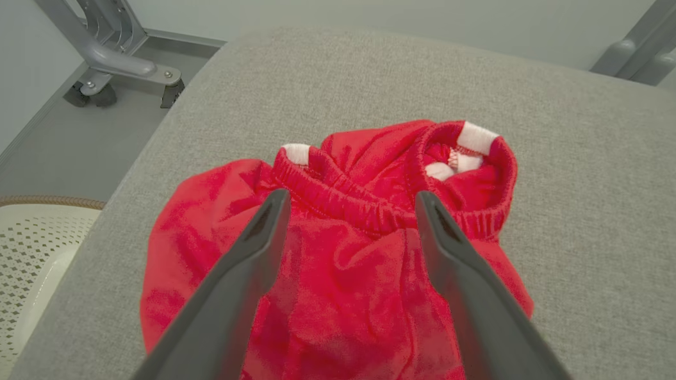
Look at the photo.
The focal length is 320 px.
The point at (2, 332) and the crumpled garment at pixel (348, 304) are 0.647 m apart.
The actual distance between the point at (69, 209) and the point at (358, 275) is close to 0.559 m.
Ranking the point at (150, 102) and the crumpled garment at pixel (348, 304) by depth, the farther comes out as the point at (150, 102).
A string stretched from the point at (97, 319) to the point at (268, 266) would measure 0.158 m.
